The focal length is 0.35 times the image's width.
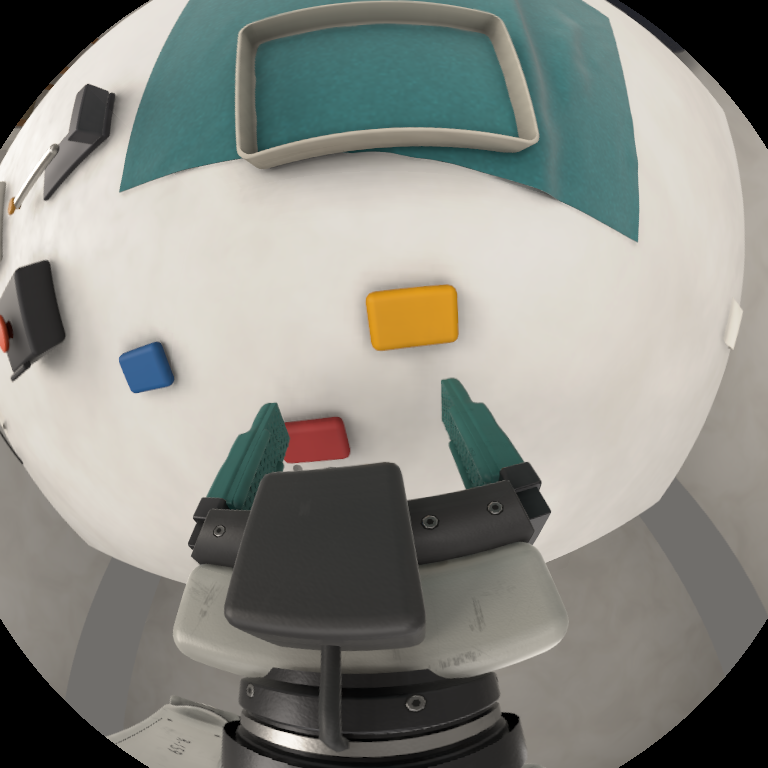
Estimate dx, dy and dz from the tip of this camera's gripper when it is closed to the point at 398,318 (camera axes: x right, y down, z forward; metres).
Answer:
(0.023, -0.057, 0.009)

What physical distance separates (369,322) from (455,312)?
5.6 centimetres

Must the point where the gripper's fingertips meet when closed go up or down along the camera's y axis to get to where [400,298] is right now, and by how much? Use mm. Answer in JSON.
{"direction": "up", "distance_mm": 68}

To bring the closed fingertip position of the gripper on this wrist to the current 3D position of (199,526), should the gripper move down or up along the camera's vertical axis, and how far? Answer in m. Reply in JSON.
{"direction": "down", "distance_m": 0.036}

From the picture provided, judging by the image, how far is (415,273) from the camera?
0.166m

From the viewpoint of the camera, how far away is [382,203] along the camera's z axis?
144 millimetres

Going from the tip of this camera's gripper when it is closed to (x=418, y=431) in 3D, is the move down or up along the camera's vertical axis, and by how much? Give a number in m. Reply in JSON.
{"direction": "down", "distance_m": 0.024}

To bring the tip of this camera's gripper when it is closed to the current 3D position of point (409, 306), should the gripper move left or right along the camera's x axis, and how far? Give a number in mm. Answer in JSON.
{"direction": "right", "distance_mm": 29}

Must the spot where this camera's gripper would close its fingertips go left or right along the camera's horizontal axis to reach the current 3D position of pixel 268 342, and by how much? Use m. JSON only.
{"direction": "left", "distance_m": 0.069}

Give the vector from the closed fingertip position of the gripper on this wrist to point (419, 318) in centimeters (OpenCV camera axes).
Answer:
(3.6, -5.7, 1.0)

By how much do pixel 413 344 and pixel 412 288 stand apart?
0.037 metres

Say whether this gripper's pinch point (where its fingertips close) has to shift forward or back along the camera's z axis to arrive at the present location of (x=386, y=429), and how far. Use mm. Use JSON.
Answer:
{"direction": "forward", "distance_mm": 65}

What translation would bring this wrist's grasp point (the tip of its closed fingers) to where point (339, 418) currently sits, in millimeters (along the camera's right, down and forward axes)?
(-21, 11, 50)

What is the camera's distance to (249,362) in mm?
186

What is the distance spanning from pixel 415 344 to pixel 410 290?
0.117 feet

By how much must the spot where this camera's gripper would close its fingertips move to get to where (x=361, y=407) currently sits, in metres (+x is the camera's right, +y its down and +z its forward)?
(-0.004, 0.002, 0.054)

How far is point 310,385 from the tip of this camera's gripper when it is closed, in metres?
0.061

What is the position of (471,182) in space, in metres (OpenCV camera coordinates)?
(0.058, -0.133, 0.138)

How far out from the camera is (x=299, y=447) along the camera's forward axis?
0.683 feet

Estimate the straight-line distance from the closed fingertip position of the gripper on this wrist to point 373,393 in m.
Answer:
0.050
